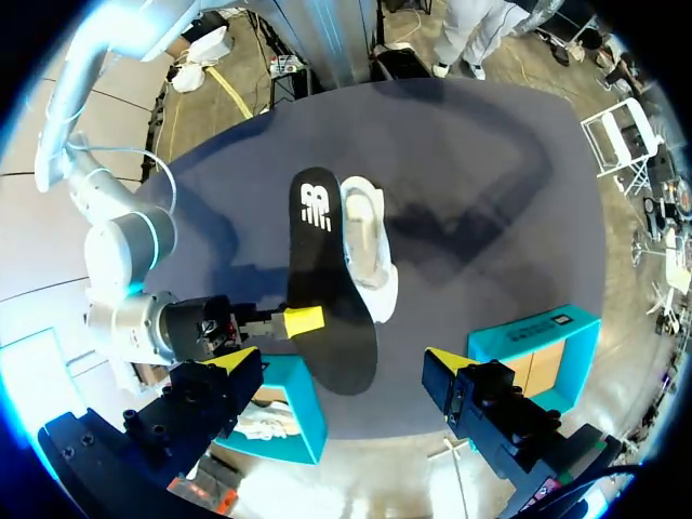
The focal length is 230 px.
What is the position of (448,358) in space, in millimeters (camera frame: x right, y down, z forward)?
(43, 38, 81)

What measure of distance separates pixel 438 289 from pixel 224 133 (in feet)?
2.286

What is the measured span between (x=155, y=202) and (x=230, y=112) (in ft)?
3.822

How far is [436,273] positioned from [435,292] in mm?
43

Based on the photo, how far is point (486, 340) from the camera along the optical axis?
419mm

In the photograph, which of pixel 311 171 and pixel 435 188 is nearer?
pixel 311 171

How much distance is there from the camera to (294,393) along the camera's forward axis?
1.443 feet

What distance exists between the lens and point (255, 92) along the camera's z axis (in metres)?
1.230

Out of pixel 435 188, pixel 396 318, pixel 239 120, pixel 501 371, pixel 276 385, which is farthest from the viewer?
pixel 239 120

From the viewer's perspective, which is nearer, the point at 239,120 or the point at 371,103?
the point at 371,103

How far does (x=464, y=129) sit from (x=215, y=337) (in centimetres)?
60.2

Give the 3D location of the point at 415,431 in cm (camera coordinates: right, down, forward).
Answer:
(21.4, 49.7, 52.3)

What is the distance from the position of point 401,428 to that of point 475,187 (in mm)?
671

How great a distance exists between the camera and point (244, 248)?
21.05 inches

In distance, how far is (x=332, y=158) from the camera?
18.65 inches

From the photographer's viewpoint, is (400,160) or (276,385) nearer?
(276,385)

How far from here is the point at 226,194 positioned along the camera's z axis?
1.729 feet

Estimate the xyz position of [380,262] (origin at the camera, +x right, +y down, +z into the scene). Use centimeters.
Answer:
(6.3, -0.5, 39.5)

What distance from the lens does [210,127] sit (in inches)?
51.79

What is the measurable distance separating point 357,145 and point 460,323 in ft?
1.541

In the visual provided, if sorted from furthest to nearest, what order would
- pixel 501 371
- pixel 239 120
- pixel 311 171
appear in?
pixel 239 120, pixel 311 171, pixel 501 371

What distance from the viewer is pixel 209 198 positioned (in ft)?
1.766

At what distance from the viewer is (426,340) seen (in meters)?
0.489
